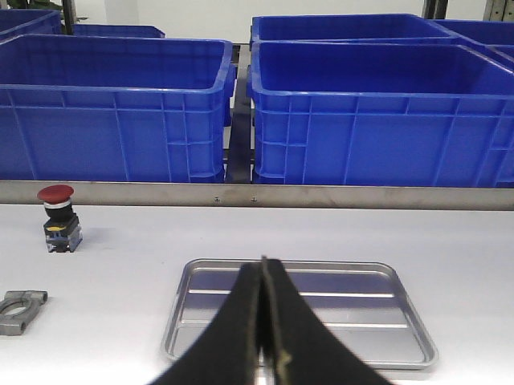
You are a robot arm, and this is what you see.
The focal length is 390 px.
The clamp at 13,324 is the target. How far do I shift sideways and vertically to align in cm? Reply in plain English.
Answer: The move is 22.0 centimetres left and 17.2 centimetres down.
Fingertips to the tray at 359,298: how far in cm? Reply in plain English.
Answer: About 32.3 centimetres.
how far do the fingers have to go forward to get to the clamp at 13,324
In cm, please. Reply in plain English.
Answer: Around 19.0 centimetres forward.
